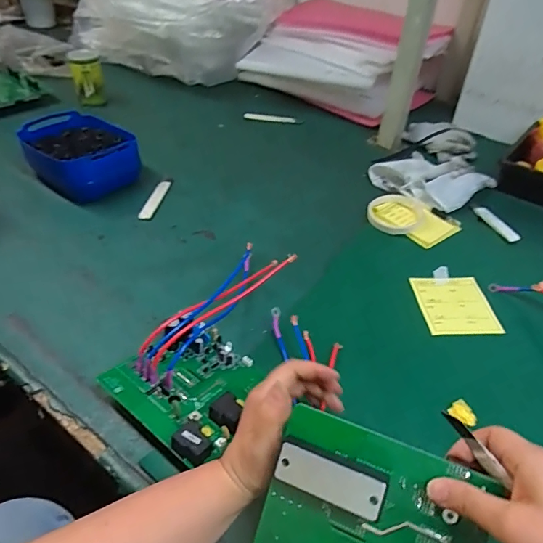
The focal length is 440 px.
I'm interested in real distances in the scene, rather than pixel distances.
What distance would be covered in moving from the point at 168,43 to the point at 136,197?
20.71 inches

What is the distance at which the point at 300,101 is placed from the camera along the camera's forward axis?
3.604 ft

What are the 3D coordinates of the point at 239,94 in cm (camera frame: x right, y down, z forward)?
(-8.2, -45.2, 112.4)

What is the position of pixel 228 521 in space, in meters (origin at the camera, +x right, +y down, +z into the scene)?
(-0.036, 0.209, 0.368)

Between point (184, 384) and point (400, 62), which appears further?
point (400, 62)

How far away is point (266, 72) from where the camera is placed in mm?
1053

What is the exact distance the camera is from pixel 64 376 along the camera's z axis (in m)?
0.501

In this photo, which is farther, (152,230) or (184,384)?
(152,230)

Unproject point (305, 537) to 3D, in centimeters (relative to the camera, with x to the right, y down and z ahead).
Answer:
(2.6, 20.7, 34.3)

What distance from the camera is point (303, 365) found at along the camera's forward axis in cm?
40.4

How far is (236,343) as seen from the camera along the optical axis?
21.11 inches

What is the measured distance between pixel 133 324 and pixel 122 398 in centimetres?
12.5

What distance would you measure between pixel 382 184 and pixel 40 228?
1.946ft

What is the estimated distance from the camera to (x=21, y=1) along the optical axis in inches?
61.35

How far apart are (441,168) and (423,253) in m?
0.286

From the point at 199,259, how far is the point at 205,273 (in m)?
0.041

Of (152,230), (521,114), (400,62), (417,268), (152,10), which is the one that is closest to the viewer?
(417,268)

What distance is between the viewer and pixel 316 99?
1.091 meters

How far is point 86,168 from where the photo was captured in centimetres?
74.1

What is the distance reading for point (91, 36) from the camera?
1.313 meters

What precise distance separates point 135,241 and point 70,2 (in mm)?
1350

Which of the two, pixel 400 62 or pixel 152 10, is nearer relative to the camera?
pixel 400 62

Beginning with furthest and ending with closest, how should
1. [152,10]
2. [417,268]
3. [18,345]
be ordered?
[152,10] > [417,268] > [18,345]
